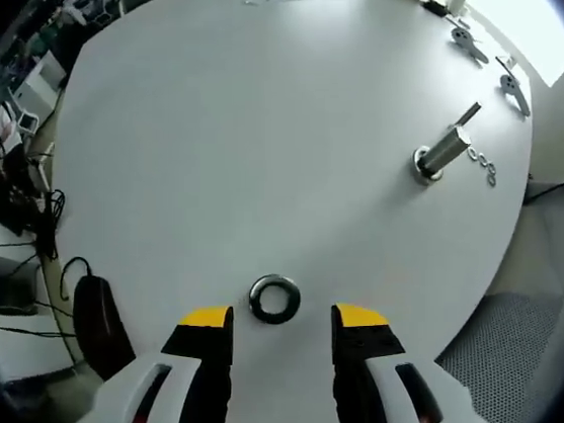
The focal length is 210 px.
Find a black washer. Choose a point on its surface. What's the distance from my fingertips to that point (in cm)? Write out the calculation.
Where the fingertips would meet: pixel (274, 295), depth ≈ 12.4 cm
Black washer: pixel (272, 279), depth ≈ 14.6 cm
Ahead = object depth - fingertip depth = 14.6 - 12.4 = 2.2 cm
Right of the fingertips ≈ -0.2 cm
Down from the fingertips ≈ -0.3 cm
Straight-line distance = √(ahead² + right² + down²) = √(2.2² + (-0.2)² + (-0.3)²) = 2.2 cm
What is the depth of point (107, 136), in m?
0.19
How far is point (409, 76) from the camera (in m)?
0.21
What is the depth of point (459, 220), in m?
0.16
